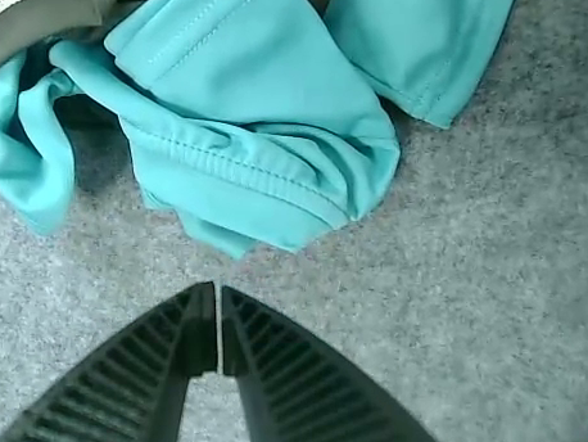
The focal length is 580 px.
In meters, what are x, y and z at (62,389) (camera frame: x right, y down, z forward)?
(-0.038, 0.028, 0.094)

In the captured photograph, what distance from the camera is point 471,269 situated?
10.15 inches

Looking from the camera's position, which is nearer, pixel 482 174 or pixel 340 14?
pixel 340 14

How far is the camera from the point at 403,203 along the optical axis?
0.848 feet

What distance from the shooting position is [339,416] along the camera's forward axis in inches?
3.59

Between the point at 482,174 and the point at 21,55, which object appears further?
the point at 482,174

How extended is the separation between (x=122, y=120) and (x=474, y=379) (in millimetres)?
185

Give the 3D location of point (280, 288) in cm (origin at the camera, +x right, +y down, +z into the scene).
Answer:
(-0.6, 3.2, 27.3)

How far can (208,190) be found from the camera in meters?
0.215

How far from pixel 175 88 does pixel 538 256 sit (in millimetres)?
165

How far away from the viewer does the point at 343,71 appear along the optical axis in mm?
215

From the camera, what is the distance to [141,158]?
221 mm

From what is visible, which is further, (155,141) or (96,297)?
(96,297)

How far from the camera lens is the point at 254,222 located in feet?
0.717

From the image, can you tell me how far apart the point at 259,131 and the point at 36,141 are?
0.305ft

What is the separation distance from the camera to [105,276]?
11.27 inches

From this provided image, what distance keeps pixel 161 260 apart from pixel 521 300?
164 millimetres

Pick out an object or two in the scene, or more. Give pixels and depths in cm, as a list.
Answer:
- teal shirt (265, 111): 21.5 cm
